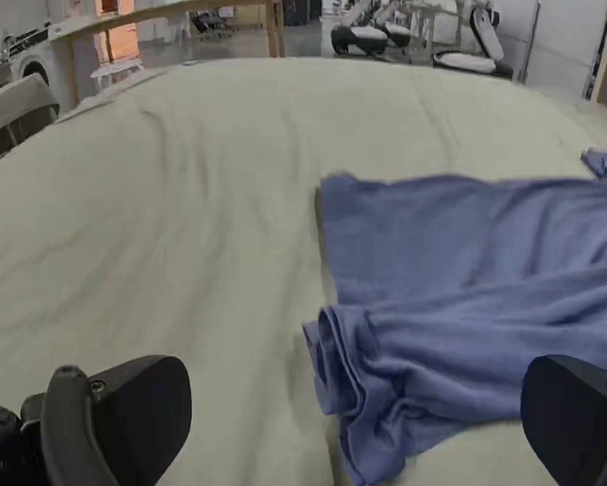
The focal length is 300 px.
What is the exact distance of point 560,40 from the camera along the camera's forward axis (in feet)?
5.574

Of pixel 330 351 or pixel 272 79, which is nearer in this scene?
pixel 330 351

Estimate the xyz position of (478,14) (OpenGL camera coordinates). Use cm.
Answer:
(135.0, 185.7, -168.4)

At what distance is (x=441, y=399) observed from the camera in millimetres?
140

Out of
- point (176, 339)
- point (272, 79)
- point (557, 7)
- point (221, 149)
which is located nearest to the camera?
point (176, 339)

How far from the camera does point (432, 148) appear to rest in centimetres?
37.8

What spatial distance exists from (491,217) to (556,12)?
3.400 meters

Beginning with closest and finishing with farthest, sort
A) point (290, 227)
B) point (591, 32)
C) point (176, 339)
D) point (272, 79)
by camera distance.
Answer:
point (176, 339) → point (290, 227) → point (272, 79) → point (591, 32)

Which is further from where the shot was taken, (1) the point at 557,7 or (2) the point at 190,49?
(2) the point at 190,49

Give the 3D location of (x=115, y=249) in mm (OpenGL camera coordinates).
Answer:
(-175, -10, -250)

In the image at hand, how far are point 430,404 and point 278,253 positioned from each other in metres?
0.155

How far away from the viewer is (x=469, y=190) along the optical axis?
285mm

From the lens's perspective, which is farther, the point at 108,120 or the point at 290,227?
the point at 108,120

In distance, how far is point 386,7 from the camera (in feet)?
11.937

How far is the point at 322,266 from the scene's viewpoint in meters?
0.231

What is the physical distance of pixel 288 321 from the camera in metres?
0.198

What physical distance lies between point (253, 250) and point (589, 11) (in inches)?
128.50

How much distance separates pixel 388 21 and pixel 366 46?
63.15 inches

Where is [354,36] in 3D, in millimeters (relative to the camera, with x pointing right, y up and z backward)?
(518, 2392, -2942)

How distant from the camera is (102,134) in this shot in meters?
0.471

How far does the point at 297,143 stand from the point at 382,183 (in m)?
0.140

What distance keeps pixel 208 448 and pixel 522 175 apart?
442 mm

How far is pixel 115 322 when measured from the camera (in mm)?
195
